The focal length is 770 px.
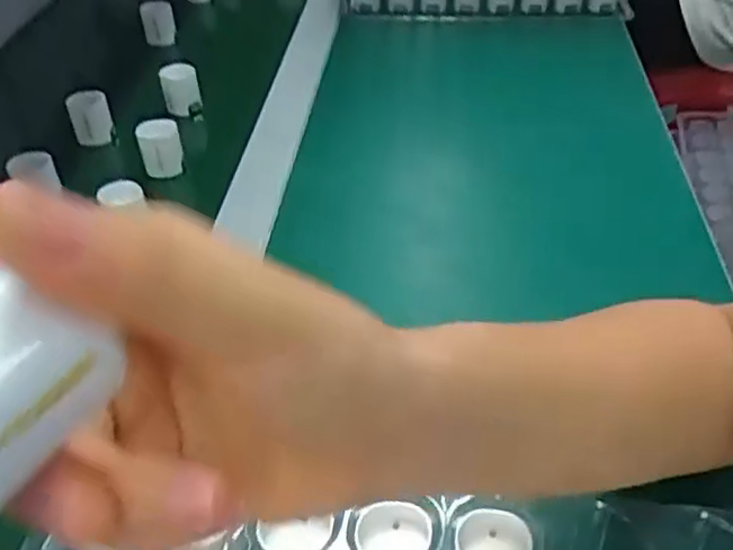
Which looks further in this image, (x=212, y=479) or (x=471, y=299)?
(x=471, y=299)

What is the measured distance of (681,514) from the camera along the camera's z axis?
1.015 feet

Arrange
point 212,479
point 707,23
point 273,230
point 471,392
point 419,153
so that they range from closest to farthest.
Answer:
point 212,479 → point 471,392 → point 273,230 → point 419,153 → point 707,23

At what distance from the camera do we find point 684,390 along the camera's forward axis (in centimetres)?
29.3

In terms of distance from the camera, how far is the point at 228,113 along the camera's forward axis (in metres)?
0.896

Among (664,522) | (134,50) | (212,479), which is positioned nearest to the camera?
(212,479)

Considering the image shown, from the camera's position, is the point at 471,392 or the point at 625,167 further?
the point at 625,167

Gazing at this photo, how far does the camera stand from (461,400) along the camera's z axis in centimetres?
20.5

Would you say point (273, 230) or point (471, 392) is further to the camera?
point (273, 230)

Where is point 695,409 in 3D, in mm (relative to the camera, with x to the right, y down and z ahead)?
(128, 52, 295)

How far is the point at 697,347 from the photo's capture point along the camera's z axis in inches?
12.10

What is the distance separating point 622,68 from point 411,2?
237 millimetres

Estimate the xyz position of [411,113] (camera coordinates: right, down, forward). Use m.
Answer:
(0.046, -0.166, 0.793)

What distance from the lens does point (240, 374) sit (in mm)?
158

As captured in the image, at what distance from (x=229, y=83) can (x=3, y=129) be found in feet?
1.266

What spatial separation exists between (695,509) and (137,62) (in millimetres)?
862

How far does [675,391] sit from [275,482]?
174 mm

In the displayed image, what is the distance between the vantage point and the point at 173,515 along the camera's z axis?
0.500 feet

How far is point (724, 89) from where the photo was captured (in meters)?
1.416

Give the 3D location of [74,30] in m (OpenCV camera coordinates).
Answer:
(-0.354, -0.296, 0.953)

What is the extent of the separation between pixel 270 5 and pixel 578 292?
0.532 m

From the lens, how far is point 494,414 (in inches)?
8.48

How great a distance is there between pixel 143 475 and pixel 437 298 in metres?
0.860
